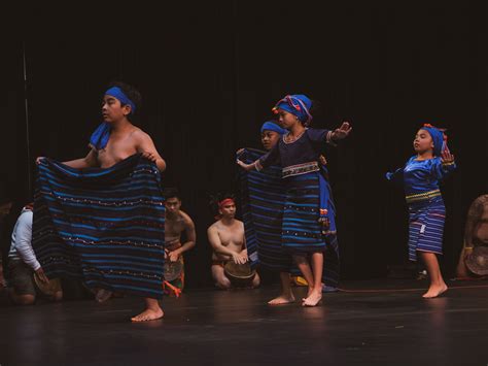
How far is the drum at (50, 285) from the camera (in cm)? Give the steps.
Edges: (33, 275), (60, 296)
Actual span ~ 24.3 cm
Span in pixels = sqrt((60 - 33)**2 + (296 - 275)**2) = 34 px
Focal length ~ 960 px
Distance from the camera = focal length * actual span / span in pixels = 960 * 24.3 / 34 = 686.1 cm
